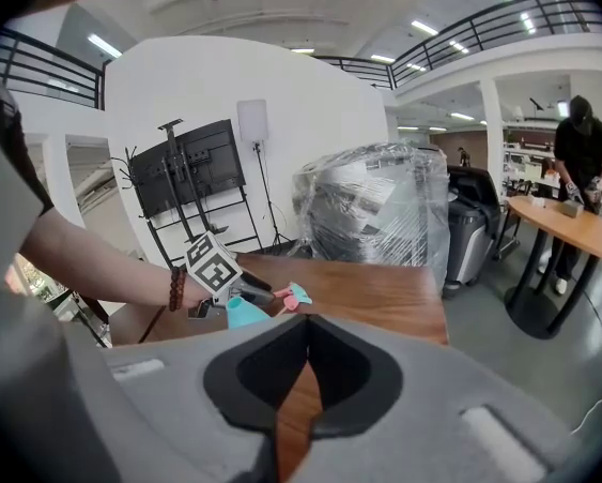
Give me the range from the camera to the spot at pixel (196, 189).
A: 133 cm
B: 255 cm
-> A
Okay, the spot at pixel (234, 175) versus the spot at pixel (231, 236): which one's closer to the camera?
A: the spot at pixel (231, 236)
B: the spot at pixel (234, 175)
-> B
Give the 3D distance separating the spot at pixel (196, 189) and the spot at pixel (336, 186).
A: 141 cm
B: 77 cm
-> A
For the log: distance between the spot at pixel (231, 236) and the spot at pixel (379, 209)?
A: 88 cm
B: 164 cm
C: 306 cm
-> B
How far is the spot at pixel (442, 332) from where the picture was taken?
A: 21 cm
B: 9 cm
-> A
